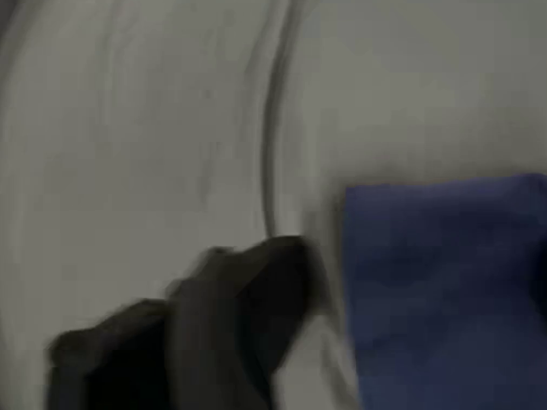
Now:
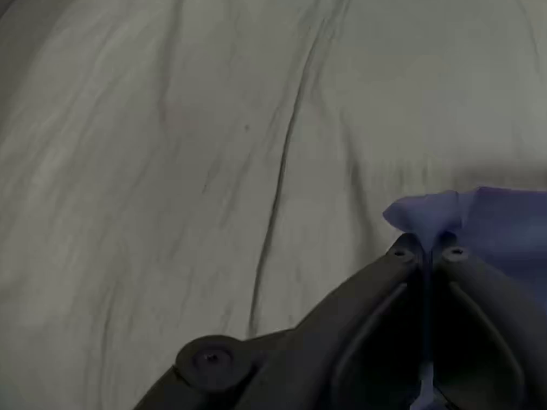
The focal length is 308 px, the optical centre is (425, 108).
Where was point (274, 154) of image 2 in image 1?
[236, 140]
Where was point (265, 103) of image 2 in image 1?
[224, 47]
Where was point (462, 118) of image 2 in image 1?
out of view
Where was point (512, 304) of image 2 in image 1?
on the gripper
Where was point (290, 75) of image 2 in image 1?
out of view
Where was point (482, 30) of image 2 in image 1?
out of view
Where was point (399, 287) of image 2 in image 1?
on the gripper
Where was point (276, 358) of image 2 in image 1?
on the gripper
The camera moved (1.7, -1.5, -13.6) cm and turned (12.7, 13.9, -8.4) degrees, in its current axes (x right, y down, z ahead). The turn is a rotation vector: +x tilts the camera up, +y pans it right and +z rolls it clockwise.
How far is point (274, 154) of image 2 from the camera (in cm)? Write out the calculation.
In image 1: (236, 140)
Lens distortion: too large to triangulate
Depth ≈ 21.6 cm
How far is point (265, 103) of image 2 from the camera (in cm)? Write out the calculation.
In image 1: (224, 47)
Lens distortion: too large to triangulate
Depth ≈ 23.8 cm
